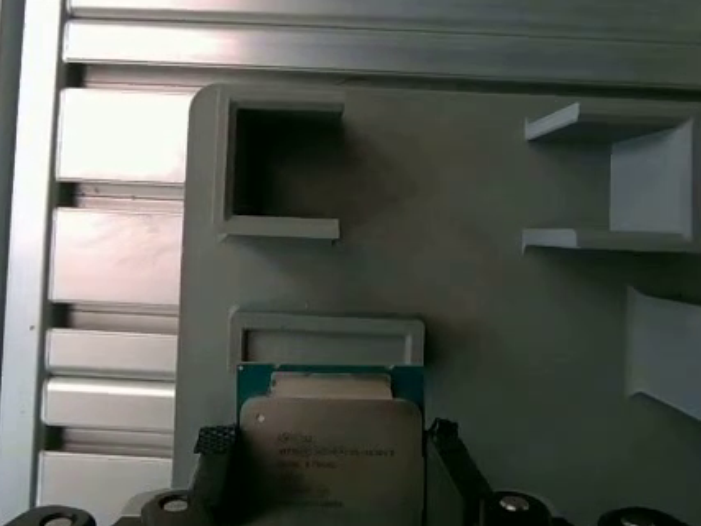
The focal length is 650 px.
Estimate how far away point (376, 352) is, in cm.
19.5
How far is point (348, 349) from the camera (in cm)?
19.5
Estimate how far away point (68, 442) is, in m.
0.21
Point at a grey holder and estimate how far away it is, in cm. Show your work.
Position in the image: (650, 143)
Opposite edges: (612, 102), (612, 249)
Apparent span = 249 - 102 = 147 px
Actual span ≈ 3.8 cm
Depth = focal length × actual span / apparent span = 650 × 3.8 / 147 = 16.8 cm
